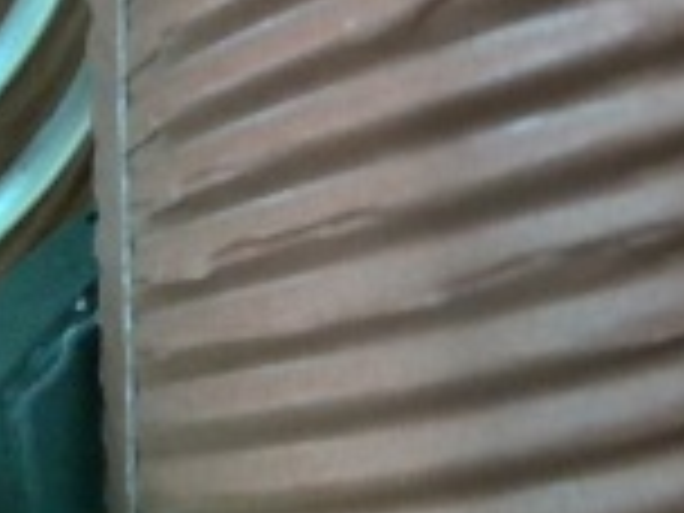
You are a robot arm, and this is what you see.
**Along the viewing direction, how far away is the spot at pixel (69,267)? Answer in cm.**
8.4 cm.

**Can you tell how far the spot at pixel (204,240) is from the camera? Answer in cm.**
6.1 cm.

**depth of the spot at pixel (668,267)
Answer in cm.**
4.9 cm.

